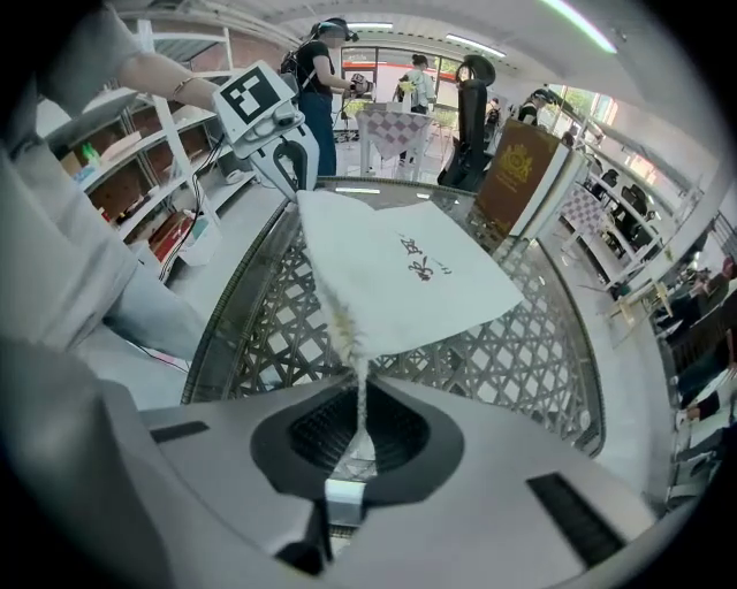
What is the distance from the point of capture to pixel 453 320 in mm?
208

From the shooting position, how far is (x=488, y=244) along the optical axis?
30.9 centimetres

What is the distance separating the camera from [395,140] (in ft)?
3.913

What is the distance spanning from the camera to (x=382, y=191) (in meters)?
0.385

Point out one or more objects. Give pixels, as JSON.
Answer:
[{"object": "white drawstring", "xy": [359, 379]}]

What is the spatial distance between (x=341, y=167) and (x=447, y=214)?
2.539 meters

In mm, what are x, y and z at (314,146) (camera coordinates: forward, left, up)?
(201, 72, 205)

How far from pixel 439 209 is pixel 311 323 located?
353 millimetres

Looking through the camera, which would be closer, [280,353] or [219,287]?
[280,353]

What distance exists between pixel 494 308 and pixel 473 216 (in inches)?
9.92

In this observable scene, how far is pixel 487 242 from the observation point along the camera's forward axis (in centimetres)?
31.2

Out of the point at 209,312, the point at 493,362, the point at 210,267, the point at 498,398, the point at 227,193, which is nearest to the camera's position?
the point at 498,398

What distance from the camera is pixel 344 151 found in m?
2.789

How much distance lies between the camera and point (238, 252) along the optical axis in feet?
3.910

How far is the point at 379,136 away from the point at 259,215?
1.314 meters

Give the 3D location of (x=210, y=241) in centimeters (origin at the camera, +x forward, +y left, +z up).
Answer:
(109.4, 125.3, 39.2)

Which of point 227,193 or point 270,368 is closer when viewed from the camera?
point 270,368

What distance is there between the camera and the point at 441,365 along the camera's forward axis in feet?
0.605
